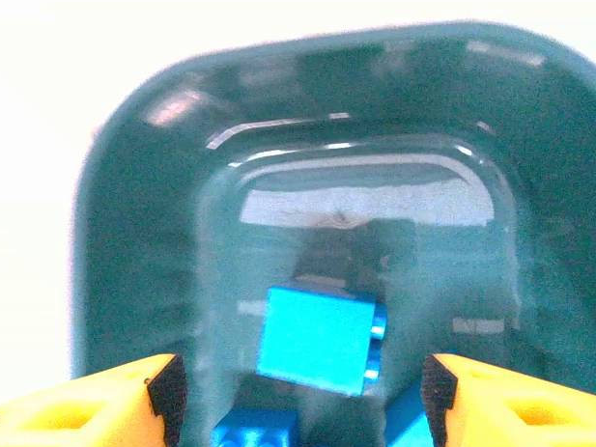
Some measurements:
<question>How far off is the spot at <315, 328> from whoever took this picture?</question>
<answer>13.5cm</answer>
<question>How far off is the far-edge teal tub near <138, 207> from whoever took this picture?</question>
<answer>14.0cm</answer>
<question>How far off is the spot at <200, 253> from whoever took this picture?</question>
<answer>17.4cm</answer>
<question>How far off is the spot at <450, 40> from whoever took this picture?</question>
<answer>10.0cm</answer>
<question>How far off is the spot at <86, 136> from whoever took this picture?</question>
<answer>19.6cm</answer>
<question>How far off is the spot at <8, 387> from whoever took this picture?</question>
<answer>19.8cm</answer>
